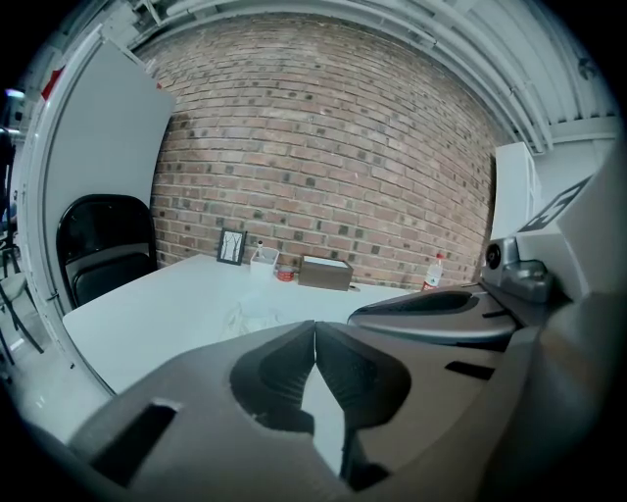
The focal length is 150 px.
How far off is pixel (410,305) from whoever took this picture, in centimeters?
10.7 cm or so.
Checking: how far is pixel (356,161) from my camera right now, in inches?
Maybe 23.0 in.
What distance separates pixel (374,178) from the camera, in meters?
Depth: 0.605 m.
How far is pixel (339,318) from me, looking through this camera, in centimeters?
38.8 cm, roughly.
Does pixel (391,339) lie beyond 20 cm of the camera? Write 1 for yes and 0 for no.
0
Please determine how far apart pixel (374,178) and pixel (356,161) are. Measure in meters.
Looks like 0.115 m.
